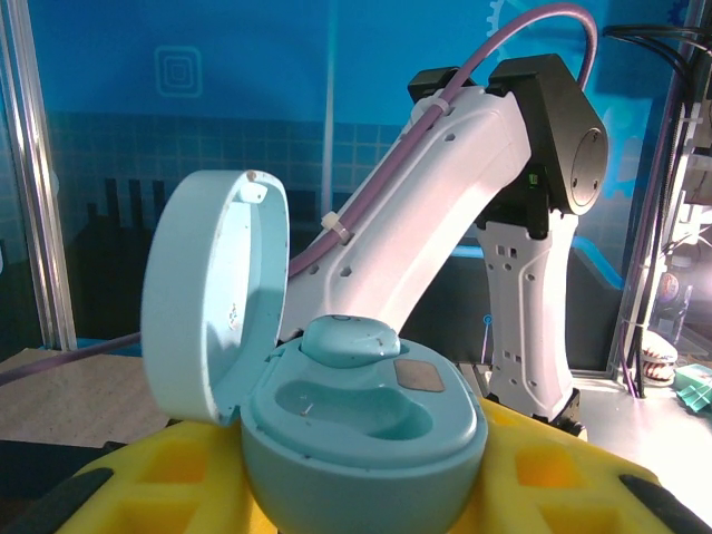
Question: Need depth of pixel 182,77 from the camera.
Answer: Around 27.2 inches

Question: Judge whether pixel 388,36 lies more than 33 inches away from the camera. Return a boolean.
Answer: False

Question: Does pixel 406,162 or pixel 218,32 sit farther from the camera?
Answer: Pixel 218,32

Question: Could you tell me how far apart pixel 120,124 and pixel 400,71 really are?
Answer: Around 18.4 inches

